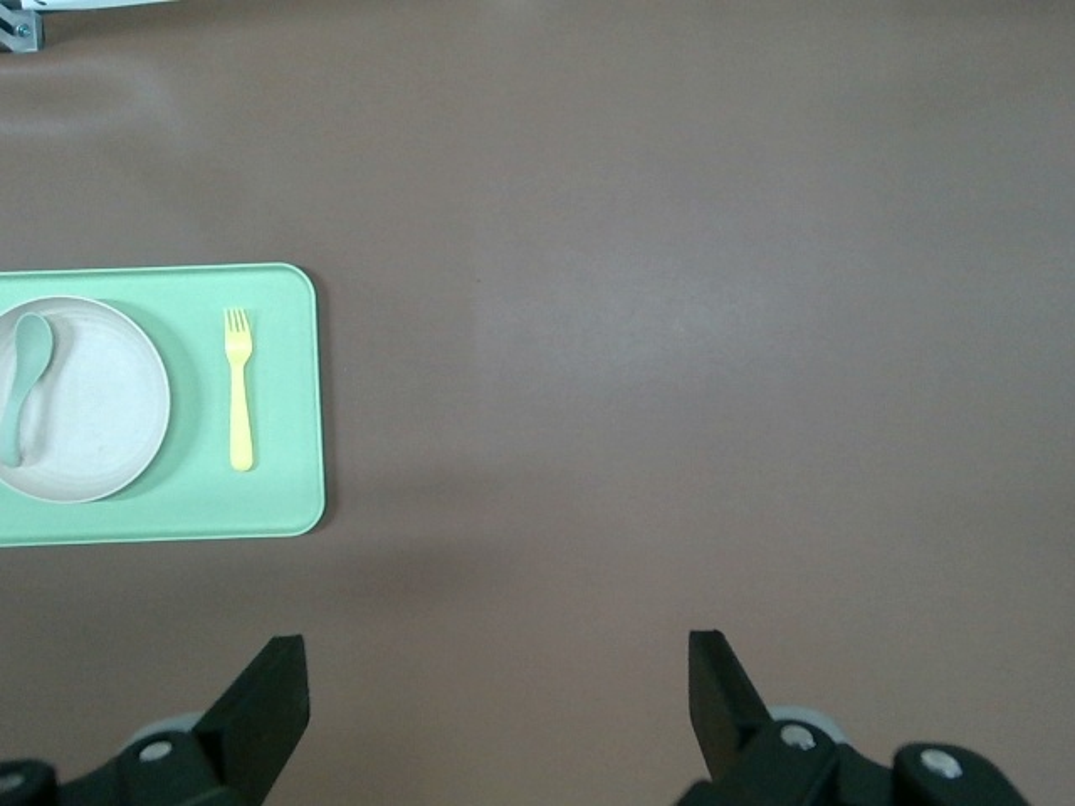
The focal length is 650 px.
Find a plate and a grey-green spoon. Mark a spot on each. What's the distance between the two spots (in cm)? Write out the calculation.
Plate: at (98, 407), depth ≈ 63.1 cm
Grey-green spoon: at (31, 328), depth ≈ 62.5 cm
Offset in the image plane ≈ 9.9 cm
Depth offset = 63.1 - 62.5 = 0.6 cm
Straight-line distance = √(offset in the image plane² + depth offset²) = √(9.9² + 0.6²) = 9.9 cm
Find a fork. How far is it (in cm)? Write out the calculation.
Location: (237, 326)
Edges: (237, 309), (245, 470)
Size in pixels = √((245 - 237)² + (470 - 309)²) = 161 px
True size ≈ 15.8 cm
Distance = focal length × true size / size in pixels = 650 × 15.8 / 161 = 63.8 cm
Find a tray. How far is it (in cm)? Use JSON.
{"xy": [188, 496], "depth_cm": 63.7}
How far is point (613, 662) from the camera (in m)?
0.647
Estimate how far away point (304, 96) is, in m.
0.630
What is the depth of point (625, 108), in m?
0.633
